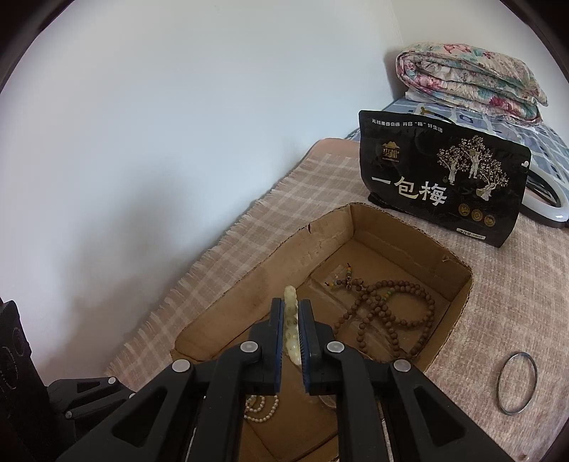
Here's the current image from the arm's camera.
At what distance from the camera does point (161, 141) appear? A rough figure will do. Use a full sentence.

The distance between the lens and point (161, 141) is 26 cm.

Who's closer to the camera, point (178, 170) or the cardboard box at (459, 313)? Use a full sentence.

Between the cardboard box at (459, 313) and point (178, 170), the nearer to the camera turns out to be the cardboard box at (459, 313).

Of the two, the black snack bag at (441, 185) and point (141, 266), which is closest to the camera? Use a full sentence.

Checking the black snack bag at (441, 185) against point (141, 266), the one with less depth is the black snack bag at (441, 185).

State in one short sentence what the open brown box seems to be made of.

It seems to be made of cardboard.

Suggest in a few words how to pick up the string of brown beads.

Pinch the strand and lift slowly.

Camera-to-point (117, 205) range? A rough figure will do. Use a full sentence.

The distance between the camera and point (117, 205) comes out to 24 cm.

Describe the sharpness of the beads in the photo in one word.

Clear

